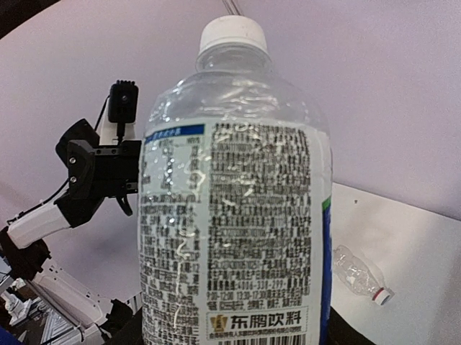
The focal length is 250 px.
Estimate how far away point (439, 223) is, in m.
0.426
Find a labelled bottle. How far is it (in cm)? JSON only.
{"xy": [234, 244], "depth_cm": 5.5}
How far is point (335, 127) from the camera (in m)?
0.658
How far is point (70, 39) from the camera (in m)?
0.512
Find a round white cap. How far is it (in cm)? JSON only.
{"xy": [227, 29], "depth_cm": 8.9}
